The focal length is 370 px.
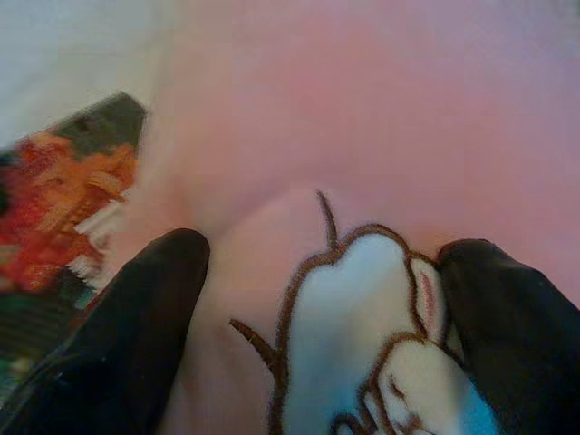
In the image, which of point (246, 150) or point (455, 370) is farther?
point (246, 150)

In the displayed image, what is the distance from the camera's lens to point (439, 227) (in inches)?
3.96

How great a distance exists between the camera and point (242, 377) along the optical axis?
75mm

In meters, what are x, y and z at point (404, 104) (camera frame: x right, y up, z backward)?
(0.035, 0.035, -0.114)

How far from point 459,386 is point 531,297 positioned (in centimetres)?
2.7

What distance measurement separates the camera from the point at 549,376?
0.194 ft

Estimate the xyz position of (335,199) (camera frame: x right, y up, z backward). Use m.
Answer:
(0.011, 0.005, -0.096)

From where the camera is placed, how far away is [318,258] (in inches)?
3.41

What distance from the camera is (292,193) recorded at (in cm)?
9.6

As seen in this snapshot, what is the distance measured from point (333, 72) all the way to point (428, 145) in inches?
1.46

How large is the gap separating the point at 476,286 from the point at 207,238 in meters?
0.063

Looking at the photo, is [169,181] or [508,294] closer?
[508,294]

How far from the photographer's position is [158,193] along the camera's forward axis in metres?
0.110

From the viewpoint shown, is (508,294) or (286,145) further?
(286,145)

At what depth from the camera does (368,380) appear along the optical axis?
79mm

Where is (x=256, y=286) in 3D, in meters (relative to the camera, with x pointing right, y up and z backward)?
(-0.008, -0.015, -0.082)

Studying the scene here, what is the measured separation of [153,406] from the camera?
66 mm

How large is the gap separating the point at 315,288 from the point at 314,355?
14 mm

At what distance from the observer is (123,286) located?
0.216 feet

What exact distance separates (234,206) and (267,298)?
0.090 feet

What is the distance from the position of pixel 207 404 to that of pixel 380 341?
0.039 m
